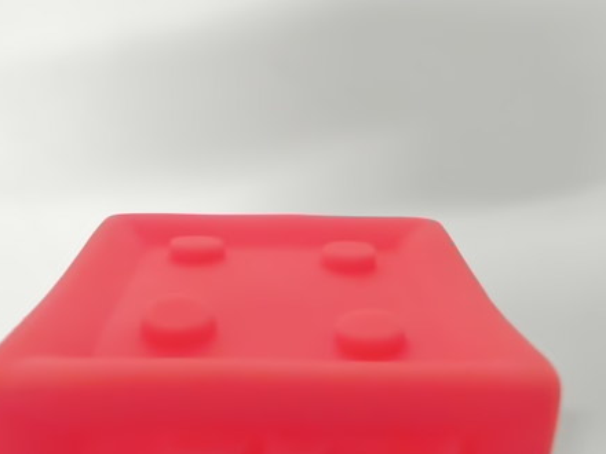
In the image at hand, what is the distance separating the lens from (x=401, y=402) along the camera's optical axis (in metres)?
0.066

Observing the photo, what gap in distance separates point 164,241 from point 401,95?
14.8 cm

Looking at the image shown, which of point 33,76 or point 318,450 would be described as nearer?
point 318,450

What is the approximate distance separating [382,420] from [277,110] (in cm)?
17.3

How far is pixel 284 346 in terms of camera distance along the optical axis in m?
0.071

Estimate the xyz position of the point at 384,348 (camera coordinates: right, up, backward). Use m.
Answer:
(0.008, -0.012, -0.070)

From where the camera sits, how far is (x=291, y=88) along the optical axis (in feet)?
0.745

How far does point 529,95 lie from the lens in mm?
229

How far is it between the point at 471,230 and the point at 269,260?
163 mm

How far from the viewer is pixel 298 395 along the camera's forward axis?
0.065m

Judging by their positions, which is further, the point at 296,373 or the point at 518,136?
the point at 518,136

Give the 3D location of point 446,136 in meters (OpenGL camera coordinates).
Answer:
(0.047, 0.030, -0.233)

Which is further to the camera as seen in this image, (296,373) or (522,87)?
(522,87)

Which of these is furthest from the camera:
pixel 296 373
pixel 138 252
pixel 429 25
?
pixel 429 25

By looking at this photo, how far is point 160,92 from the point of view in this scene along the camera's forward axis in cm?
22.6

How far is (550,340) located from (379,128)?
0.327ft

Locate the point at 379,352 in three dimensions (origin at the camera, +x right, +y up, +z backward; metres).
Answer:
(0.008, -0.013, -0.070)

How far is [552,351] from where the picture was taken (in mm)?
256

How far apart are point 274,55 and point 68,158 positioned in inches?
3.03

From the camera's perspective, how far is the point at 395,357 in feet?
0.229

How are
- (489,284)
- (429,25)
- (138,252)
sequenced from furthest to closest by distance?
(489,284) → (429,25) → (138,252)

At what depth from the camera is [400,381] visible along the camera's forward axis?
2.62 inches
